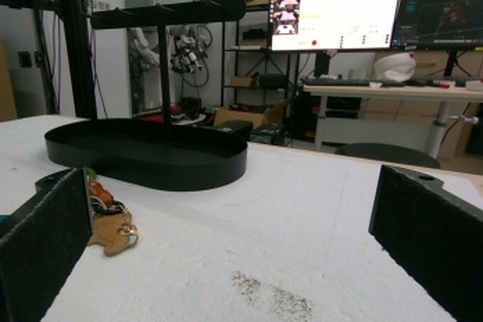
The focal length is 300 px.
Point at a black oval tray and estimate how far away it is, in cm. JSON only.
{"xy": [190, 168], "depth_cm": 30.6}
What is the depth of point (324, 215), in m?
0.26
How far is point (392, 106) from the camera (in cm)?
209.8
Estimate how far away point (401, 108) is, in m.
2.07
